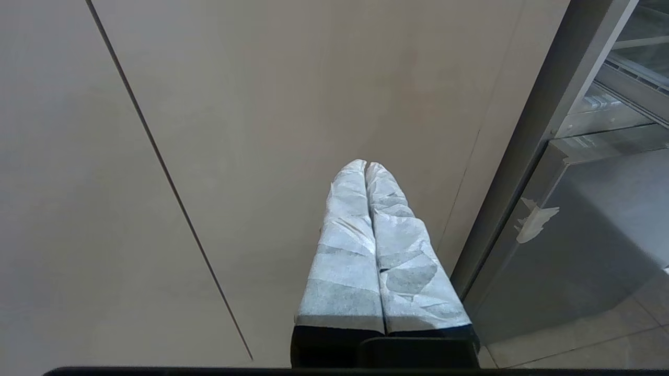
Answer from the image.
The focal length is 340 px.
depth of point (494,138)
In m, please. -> ~0.532 m
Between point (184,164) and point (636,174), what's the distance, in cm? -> ~67.6 cm
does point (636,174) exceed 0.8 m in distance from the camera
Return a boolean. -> False
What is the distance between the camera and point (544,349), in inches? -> ~40.4 in
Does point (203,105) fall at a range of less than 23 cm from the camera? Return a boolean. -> False
